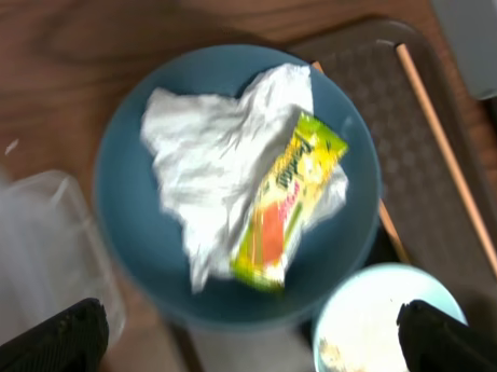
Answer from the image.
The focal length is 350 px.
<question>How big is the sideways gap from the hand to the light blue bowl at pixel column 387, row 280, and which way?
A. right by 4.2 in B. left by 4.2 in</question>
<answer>A.</answer>
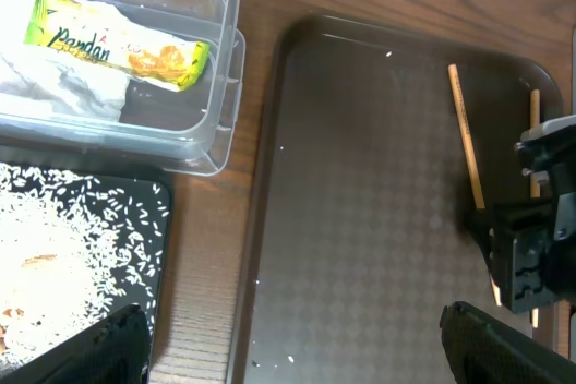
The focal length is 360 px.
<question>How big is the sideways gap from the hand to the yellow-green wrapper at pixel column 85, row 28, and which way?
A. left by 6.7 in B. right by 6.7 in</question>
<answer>A.</answer>
